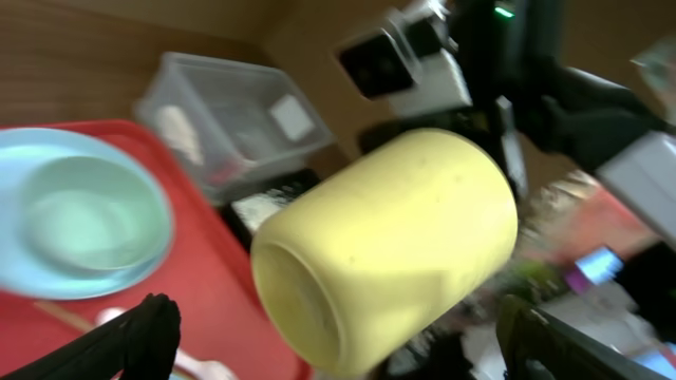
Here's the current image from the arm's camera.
[INFO] the plate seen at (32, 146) approach depth from fingertips (mm): 243
[INFO] the red tray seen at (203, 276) offset from fingertips along pointing direction (mm): 249
[INFO] side shift to align with the plate (mm; positive means right): -297
